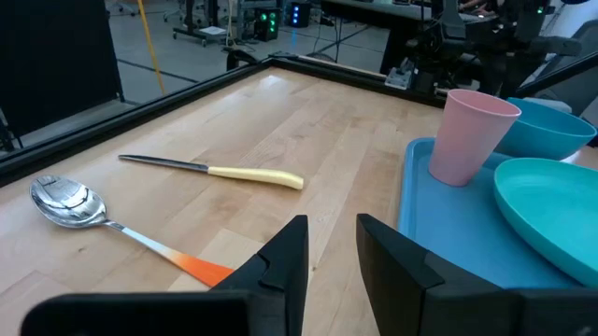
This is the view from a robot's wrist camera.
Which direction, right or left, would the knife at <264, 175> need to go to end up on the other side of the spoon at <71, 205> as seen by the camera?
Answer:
Left
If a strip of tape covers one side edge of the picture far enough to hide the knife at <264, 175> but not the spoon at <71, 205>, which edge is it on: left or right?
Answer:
Right
